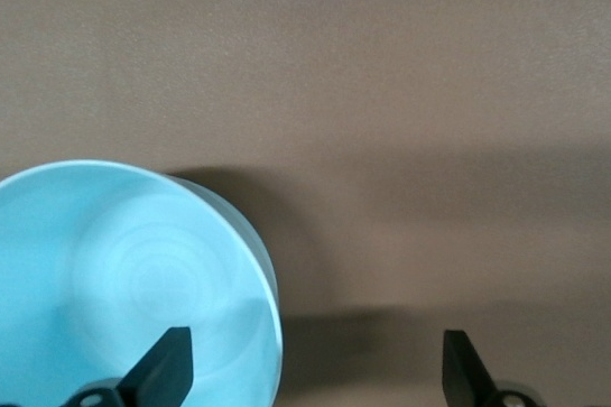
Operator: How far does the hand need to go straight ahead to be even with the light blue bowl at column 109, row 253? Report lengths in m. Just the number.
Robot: 0.019
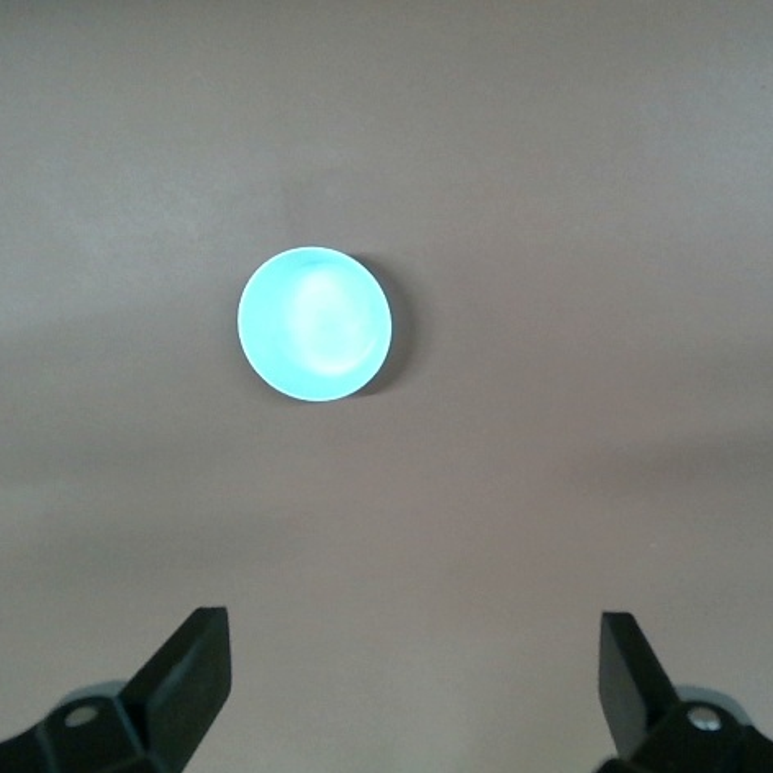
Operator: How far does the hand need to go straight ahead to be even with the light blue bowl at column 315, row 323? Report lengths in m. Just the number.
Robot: 0.378
